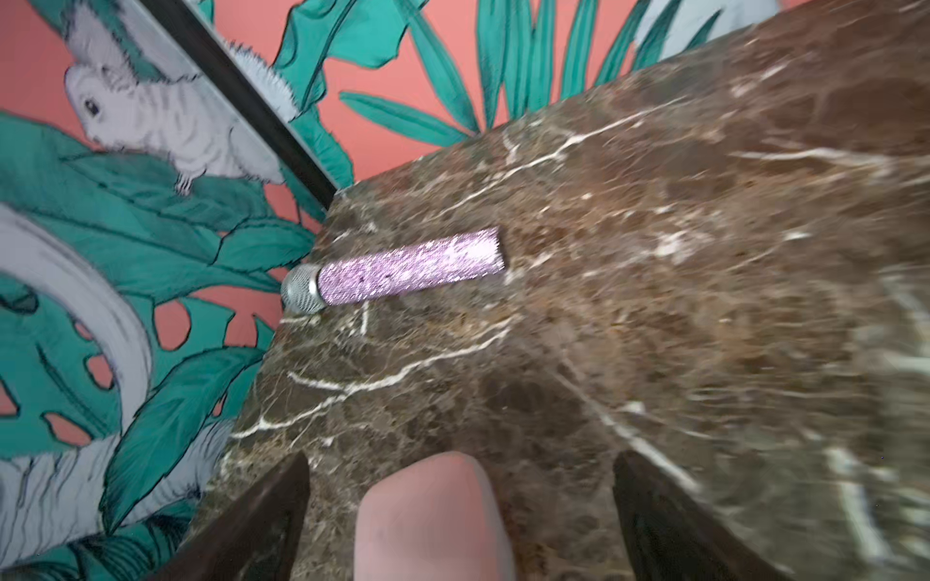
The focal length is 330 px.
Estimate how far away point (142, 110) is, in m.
0.34
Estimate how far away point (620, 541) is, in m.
0.15
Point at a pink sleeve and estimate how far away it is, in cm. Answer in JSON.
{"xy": [432, 518], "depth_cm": 15.5}
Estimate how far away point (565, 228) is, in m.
0.28
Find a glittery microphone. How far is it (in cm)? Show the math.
Location: (410, 267)
Opposite edges: (388, 251), (396, 294)
Size in pixels = √((396 - 388)² + (294 - 251)²) = 44 px
Physical size ≈ 3.8 cm
Depth = focal length × physical size / size in pixels = 330 × 3.8 / 44 = 28.5 cm
